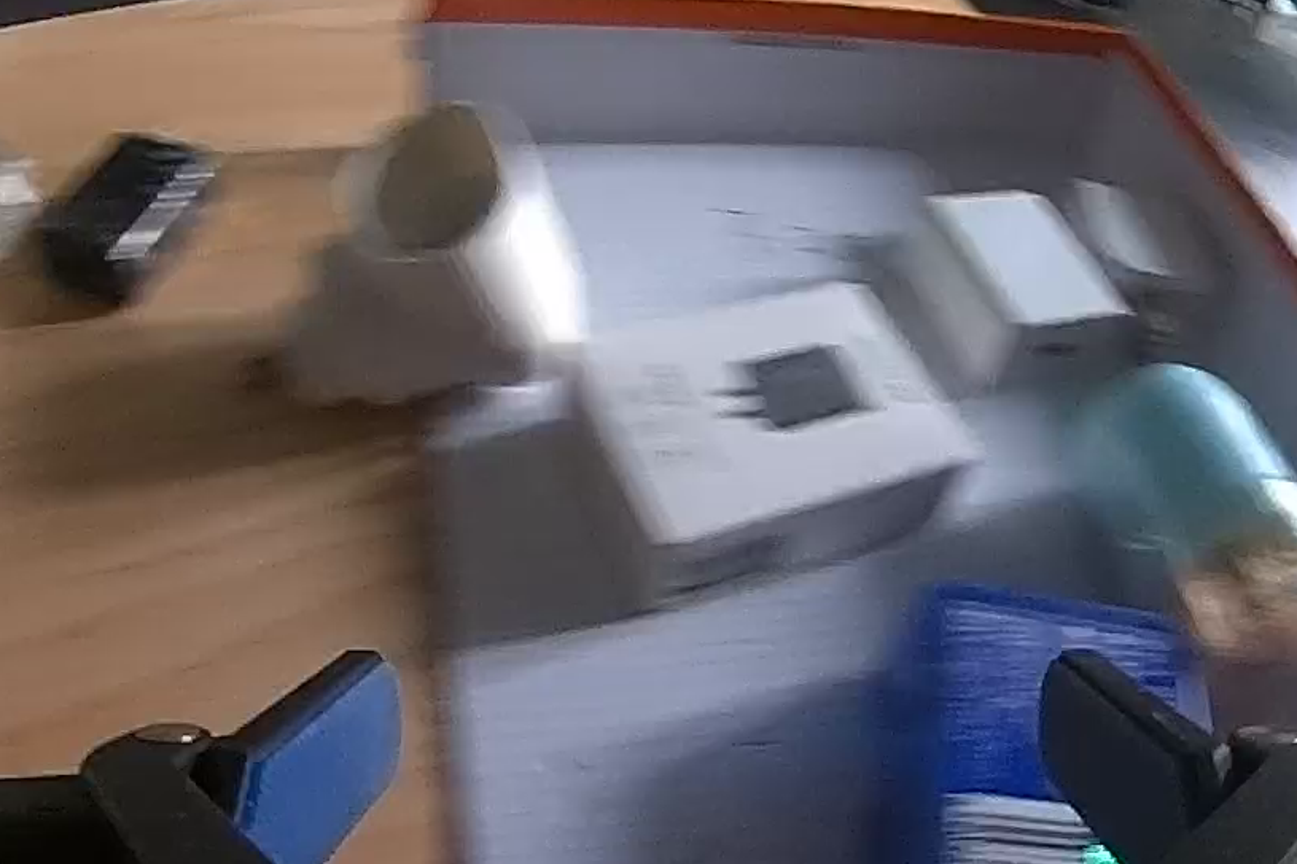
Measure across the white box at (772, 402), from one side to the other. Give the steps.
Actual size: about 6.1 cm
Edge pixels: (749, 303), (811, 563)
Size in pixels = sqrt((811 - 749)^2 + (563 - 303)^2) = 267 px
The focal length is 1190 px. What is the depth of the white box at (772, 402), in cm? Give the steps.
Distance from the camera = focal length * actual size / size in pixels = 1190 * 6.1 / 267 = 27.2 cm
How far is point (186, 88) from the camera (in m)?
0.345
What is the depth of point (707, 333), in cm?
26.5
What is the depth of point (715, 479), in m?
0.238
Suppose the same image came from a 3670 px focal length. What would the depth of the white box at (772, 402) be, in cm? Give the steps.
Distance from the camera = focal length * actual size / size in pixels = 3670 * 6.1 / 267 = 83.8 cm
